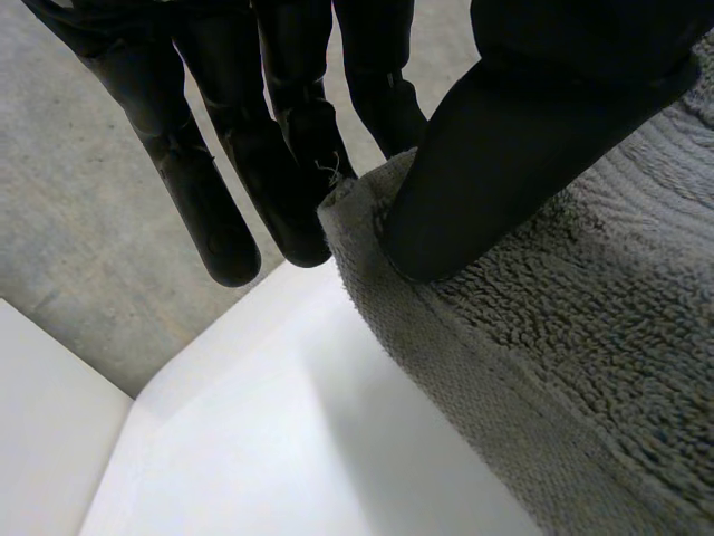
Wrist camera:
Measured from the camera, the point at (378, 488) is 6.3 in away.
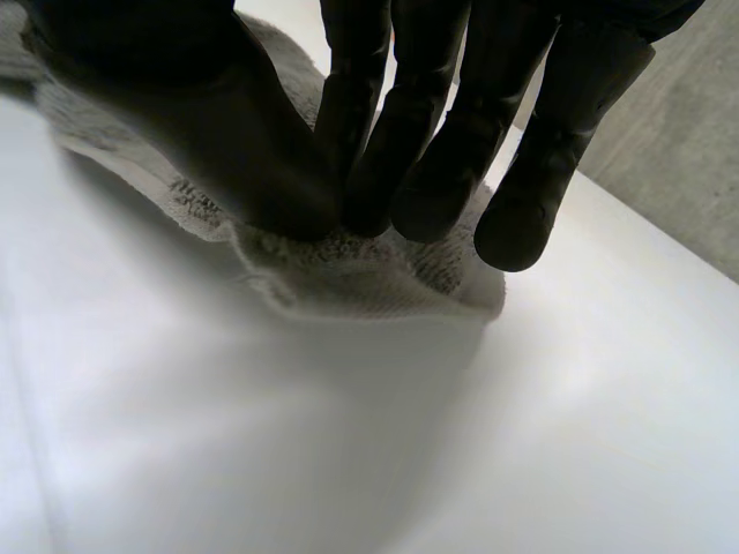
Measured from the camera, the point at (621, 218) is 17.6 in away.
